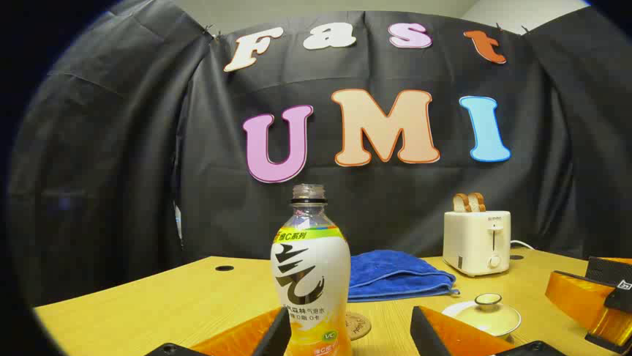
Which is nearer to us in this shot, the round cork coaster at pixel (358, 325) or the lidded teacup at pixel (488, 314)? The lidded teacup.
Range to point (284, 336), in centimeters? 11 centimeters.
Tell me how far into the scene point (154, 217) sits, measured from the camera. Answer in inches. 30 inches.
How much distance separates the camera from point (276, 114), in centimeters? 83 centimeters.
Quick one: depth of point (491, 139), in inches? 25 inches.
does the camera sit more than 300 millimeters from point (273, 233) Yes.
